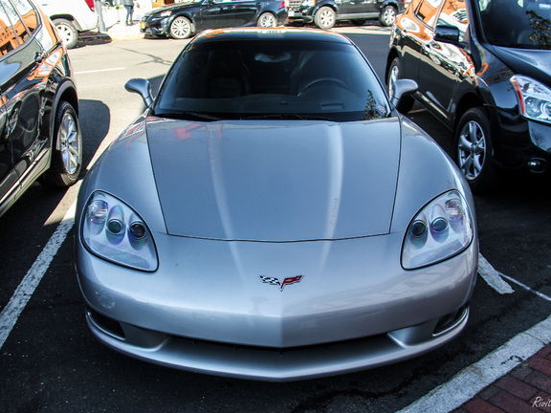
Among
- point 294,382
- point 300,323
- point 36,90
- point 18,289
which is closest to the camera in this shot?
point 300,323

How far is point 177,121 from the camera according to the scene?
10.5ft

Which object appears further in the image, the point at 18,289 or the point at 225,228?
the point at 18,289

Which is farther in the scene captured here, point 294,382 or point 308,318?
point 294,382

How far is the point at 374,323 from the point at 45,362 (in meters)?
1.57

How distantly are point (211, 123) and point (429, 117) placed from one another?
14.0 feet

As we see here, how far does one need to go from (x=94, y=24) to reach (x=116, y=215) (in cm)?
1280

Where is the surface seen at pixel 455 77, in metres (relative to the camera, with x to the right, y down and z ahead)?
(1.59, -1.14, 4.75)

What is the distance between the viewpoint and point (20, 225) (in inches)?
159

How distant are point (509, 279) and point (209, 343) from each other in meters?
2.02

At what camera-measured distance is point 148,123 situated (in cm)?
322

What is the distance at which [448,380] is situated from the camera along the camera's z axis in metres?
2.40

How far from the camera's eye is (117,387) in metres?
2.39

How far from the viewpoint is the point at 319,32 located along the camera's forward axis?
160 inches

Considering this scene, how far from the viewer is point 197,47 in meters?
3.88

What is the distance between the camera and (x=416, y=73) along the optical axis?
19.1ft

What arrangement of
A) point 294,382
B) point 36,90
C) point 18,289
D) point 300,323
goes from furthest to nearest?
point 36,90
point 18,289
point 294,382
point 300,323

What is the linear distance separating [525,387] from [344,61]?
234 cm

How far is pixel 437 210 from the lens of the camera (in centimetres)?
244

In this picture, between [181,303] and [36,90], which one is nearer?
[181,303]

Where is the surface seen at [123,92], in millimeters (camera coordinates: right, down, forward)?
(-2319, -1749, 8230)

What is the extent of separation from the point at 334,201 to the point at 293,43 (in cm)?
179

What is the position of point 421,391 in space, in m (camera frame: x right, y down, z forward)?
(0.64, 0.81, 2.36)
